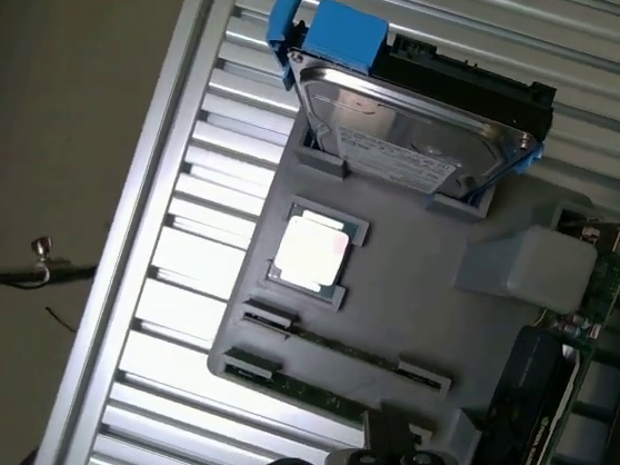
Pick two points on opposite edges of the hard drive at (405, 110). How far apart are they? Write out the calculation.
True size ≈ 11.0 cm
Opposite edges: (280, 61), (531, 161)
Size in the image = √((531 - 280)² + (161 - 61)²) = 270 px
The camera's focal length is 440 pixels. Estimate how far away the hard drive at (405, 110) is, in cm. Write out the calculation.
Depth = focal length × true size / size in the image = 440 × 11.0 / 270 = 17.9 cm
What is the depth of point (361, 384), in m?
0.304
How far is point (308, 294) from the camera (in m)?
0.298
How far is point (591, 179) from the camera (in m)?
0.311
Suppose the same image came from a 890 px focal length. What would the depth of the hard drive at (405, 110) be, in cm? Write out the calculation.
Depth = focal length × true size / size in the image = 890 × 11.0 / 270 = 36.3 cm
